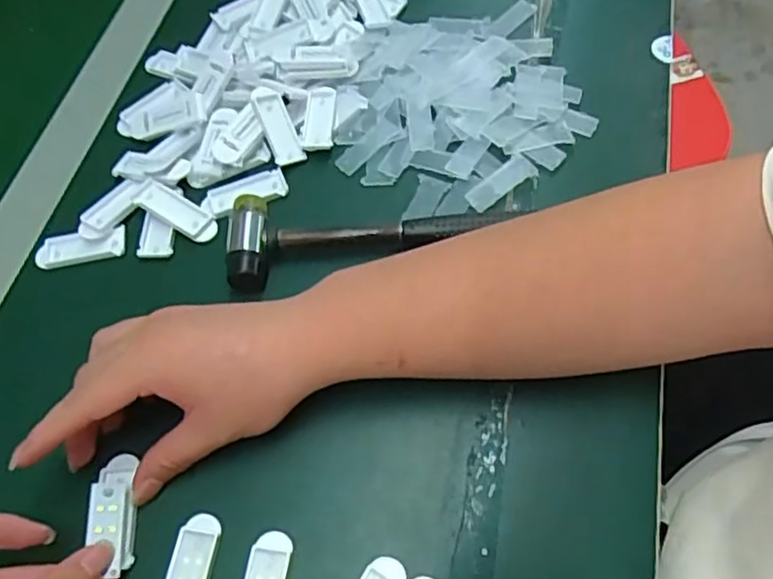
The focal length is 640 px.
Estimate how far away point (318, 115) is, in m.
0.451
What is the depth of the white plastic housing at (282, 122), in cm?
44.3
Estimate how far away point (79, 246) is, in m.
0.414
